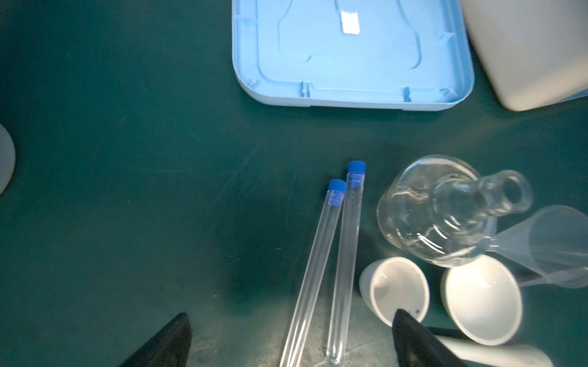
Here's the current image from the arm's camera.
### Scanning upward from the bottom edge of the image, which of the blue lid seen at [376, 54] or the blue-capped test tube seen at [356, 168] do you hit last?
[A] the blue-capped test tube
[B] the blue lid
[B]

### If a scanner read this picture from top to bottom, which of the blue-capped test tube or the blue lid would get scanned first?
[A] the blue-capped test tube
[B] the blue lid
[B]

